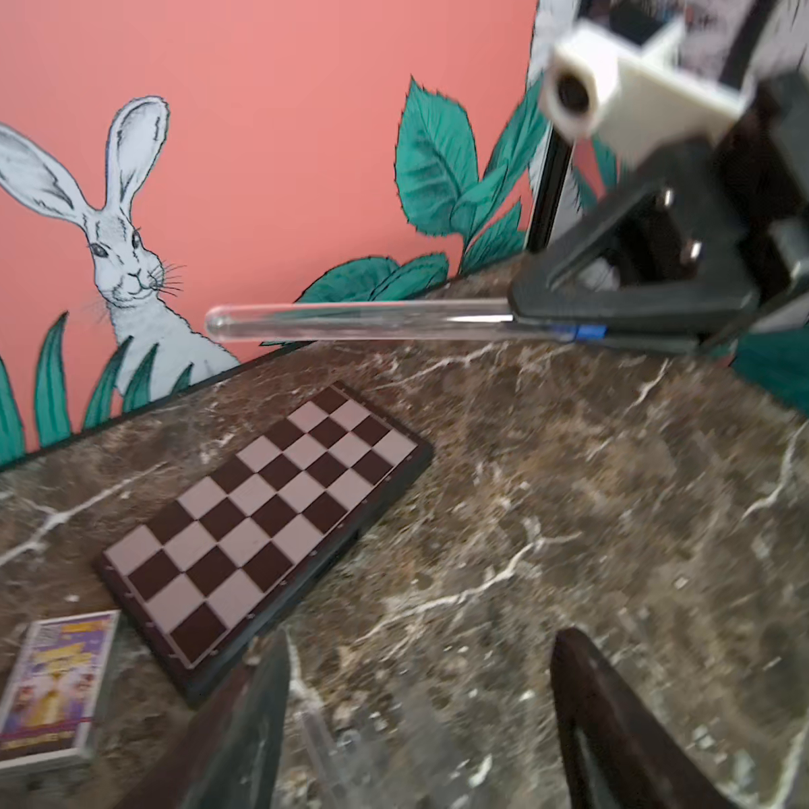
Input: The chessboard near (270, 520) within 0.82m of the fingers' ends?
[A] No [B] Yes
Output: B
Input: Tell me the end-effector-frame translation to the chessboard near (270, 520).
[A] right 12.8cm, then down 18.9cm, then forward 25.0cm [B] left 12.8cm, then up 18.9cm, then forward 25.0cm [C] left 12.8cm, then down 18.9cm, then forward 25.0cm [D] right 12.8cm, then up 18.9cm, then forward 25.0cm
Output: C
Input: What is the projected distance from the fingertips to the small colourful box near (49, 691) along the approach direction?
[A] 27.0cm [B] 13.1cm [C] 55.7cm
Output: B
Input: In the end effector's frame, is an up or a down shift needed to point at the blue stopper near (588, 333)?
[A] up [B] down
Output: A
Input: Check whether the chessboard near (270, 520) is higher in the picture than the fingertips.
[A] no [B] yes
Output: B
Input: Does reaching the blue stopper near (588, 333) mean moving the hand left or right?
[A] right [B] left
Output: A
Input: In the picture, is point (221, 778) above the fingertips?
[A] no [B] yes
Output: A
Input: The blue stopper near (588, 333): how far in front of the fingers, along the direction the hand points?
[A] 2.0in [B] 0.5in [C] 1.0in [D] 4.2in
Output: D
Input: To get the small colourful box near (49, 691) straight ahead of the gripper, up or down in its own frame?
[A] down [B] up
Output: A
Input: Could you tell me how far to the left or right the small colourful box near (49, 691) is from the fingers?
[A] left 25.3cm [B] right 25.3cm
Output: A
